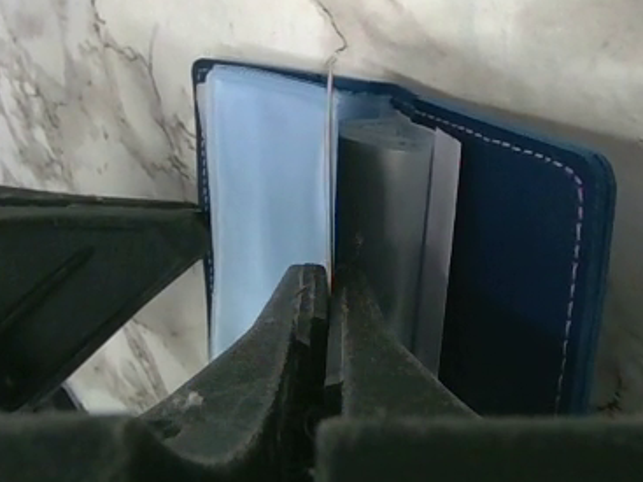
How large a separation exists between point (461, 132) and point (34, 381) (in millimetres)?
156

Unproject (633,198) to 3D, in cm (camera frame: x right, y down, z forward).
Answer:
(5.4, -0.7, 13.0)

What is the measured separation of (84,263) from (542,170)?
14.7 cm

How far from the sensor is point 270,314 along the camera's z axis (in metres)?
0.116

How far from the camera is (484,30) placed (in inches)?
5.80

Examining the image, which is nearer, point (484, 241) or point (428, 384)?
point (428, 384)

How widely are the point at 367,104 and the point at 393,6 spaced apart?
0.023m

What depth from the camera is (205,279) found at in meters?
0.248

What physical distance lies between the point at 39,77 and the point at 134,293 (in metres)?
0.183

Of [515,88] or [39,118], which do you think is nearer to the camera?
[515,88]

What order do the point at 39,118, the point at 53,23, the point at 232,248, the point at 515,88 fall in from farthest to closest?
the point at 39,118 → the point at 53,23 → the point at 232,248 → the point at 515,88

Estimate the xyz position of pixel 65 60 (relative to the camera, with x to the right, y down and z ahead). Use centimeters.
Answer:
(-11.3, -8.0, 33.7)

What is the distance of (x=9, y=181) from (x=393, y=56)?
34.2 centimetres

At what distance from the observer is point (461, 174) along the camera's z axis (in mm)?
149

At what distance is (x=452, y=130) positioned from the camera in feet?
0.491

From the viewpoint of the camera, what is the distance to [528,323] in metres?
0.144

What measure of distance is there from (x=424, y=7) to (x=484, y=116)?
32 mm

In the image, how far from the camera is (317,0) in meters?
0.187

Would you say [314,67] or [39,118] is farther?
[39,118]

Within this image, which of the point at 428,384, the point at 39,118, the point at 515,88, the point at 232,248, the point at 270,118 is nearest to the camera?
the point at 428,384

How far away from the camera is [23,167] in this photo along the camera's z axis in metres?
0.417

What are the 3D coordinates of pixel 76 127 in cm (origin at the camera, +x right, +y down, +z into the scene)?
(-10.9, -5.1, 34.2)

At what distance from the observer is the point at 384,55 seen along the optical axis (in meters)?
0.172
